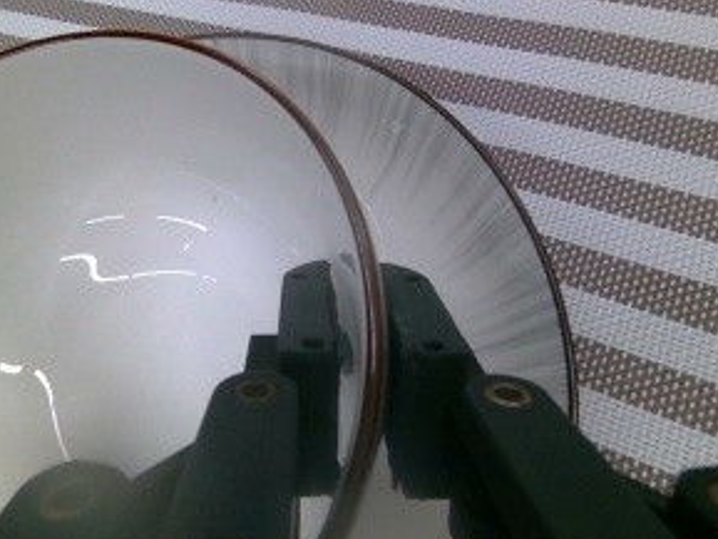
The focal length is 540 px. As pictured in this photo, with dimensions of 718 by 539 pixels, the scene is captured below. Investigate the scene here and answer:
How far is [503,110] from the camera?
0.163 m

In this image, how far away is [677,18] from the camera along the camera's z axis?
6.50 inches

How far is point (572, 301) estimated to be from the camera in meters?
0.141

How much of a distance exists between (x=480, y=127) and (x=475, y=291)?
0.060 meters

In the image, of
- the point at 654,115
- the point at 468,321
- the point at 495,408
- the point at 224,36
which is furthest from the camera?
the point at 224,36

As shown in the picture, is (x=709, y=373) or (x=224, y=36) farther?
(x=224, y=36)

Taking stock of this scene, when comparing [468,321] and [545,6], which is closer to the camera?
[468,321]

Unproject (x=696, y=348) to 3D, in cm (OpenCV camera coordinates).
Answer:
(7.8, 1.9, 13.3)

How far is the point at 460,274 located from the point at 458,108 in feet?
0.205

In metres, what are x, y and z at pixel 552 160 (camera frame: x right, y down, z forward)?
(0.053, -0.030, 0.155)

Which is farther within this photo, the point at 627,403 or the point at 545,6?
the point at 545,6

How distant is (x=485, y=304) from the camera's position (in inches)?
4.81

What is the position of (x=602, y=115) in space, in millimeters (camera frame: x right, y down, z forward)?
(67, -43, 158)

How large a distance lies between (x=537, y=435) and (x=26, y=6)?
25.6cm

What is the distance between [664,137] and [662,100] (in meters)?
0.012

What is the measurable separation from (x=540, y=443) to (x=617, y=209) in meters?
0.104

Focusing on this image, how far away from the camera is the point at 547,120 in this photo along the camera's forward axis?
160 millimetres

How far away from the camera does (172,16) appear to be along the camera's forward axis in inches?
7.79

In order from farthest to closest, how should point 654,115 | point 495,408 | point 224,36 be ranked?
point 224,36 → point 654,115 → point 495,408

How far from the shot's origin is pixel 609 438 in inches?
5.07

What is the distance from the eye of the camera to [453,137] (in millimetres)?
124

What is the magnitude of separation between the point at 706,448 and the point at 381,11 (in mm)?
155

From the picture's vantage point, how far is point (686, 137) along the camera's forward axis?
152 millimetres
